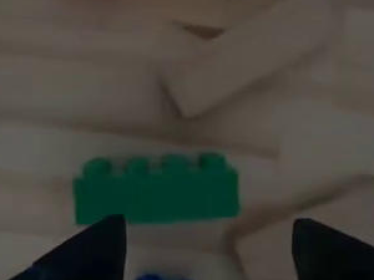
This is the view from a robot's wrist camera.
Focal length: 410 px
* **range the long green block located at <156, 189> to the surface at <246, 204>:** 5.5 cm
* **range the surface at <359, 118> to the surface at <5, 86>:** 16.4 cm
* **range the surface at <57, 141> to the surface at <131, 43>:** 5.5 cm
